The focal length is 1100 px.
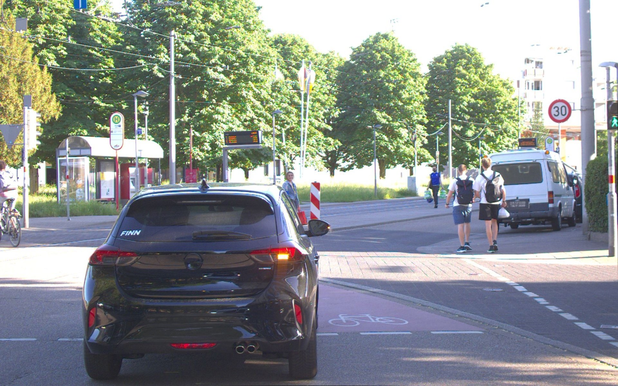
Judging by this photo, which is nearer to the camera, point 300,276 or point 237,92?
point 300,276

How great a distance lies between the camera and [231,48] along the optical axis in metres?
57.6

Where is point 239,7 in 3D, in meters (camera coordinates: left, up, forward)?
(3.69, 9.85, 60.27)

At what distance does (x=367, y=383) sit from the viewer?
8045mm

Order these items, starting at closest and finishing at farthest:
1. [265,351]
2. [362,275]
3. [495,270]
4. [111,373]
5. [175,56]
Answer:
[265,351] < [111,373] < [362,275] < [495,270] < [175,56]

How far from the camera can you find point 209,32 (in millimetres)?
58010

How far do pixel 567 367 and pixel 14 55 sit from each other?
136ft

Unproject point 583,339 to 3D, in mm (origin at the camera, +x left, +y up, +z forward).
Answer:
(-2571, -1390, 10242)

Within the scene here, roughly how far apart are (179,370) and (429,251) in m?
14.5

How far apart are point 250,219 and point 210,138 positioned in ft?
172

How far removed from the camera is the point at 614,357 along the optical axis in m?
9.16

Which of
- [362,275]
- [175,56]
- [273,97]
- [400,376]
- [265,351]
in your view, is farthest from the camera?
[273,97]

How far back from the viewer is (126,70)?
5950 centimetres

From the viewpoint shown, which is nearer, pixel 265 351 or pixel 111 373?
pixel 265 351

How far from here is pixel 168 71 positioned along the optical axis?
5710 centimetres

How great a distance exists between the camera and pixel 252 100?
6161cm

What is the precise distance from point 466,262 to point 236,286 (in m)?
12.4

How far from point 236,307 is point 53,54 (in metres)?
52.0

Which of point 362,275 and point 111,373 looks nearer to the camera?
point 111,373

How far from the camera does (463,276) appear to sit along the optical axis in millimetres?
16469

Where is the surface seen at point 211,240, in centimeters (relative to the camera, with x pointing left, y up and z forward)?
(63, -34, 737)

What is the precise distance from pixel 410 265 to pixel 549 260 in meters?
3.28

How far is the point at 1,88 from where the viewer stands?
46876 millimetres
